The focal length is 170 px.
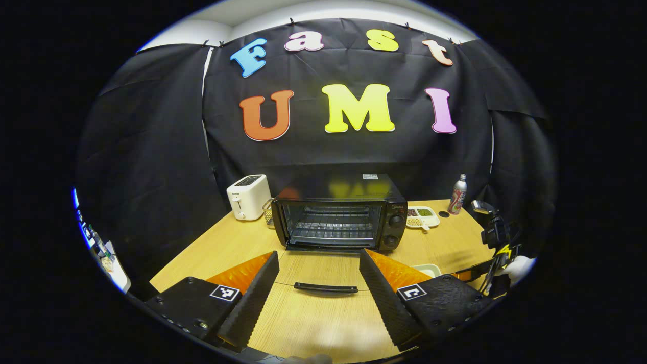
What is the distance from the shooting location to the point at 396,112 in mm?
650

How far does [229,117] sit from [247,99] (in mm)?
150

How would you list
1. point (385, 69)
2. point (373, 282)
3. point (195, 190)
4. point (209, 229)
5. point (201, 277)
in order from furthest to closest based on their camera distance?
point (195, 190) > point (385, 69) > point (209, 229) > point (201, 277) > point (373, 282)

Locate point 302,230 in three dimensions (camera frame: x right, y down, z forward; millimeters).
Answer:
(-60, 157, 445)

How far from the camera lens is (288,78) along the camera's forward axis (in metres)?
0.650

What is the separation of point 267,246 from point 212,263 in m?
0.192

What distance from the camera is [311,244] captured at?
0.403 meters

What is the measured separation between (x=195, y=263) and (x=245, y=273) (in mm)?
444

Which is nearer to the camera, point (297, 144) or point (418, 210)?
point (418, 210)

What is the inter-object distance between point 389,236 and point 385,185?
15.4 centimetres

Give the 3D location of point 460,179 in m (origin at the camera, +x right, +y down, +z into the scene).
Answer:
(0.516, -0.014, 0.452)

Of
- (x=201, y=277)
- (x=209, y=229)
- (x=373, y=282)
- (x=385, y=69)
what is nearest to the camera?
(x=373, y=282)

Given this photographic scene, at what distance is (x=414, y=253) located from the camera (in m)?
0.352

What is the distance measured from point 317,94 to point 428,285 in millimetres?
812

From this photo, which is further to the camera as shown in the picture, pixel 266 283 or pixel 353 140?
pixel 353 140

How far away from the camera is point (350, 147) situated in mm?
717

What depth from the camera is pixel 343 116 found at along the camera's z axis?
0.685 metres

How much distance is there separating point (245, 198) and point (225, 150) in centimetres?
44.0

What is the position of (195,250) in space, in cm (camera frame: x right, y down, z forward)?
(-42.6, 25.4, 36.9)

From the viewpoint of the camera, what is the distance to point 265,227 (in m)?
0.530

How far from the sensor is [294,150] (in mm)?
746

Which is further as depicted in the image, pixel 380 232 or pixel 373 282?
pixel 380 232

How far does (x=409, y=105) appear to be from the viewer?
63.1cm
